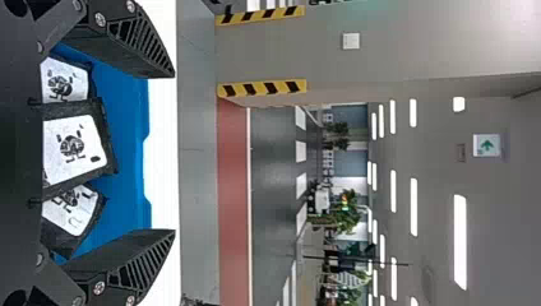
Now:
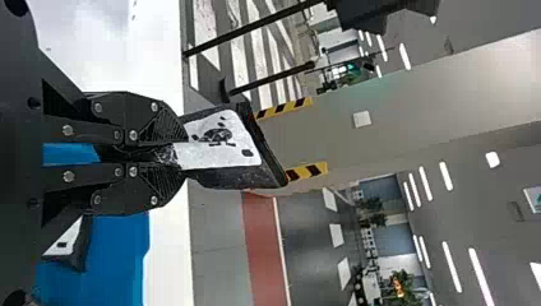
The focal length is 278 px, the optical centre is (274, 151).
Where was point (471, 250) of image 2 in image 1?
[413, 180]
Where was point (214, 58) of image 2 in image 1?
out of view
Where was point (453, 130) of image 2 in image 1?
[434, 69]
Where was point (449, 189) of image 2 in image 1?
[413, 125]
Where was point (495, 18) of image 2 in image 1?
out of view
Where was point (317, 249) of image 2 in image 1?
[280, 161]
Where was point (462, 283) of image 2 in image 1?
[397, 205]
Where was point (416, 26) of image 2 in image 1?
out of view
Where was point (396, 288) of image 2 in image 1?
[342, 203]
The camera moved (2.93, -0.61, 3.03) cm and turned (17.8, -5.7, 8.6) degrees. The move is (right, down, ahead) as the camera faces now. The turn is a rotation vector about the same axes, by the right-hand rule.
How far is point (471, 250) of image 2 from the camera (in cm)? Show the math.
In image 1: (413, 180)
Lens distortion: small
Corrected for the turn = (413, 180) rotated by (-17.8, 5.7, -8.6) degrees = (472, 250)
Shift in x = 472 − 471 = 1 px, too small to triangulate
Estimated depth ≈ 528.4 cm
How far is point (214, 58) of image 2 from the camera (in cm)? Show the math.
In image 1: out of view, so can't triangulate
Estimated depth ≈ 270.5 cm
